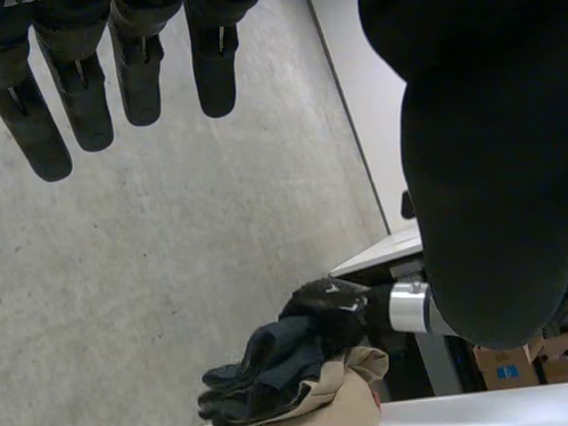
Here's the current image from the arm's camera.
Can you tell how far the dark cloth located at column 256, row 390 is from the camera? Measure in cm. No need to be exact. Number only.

58

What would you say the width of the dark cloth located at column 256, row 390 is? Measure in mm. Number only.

90

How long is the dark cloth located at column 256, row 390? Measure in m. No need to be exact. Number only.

0.20

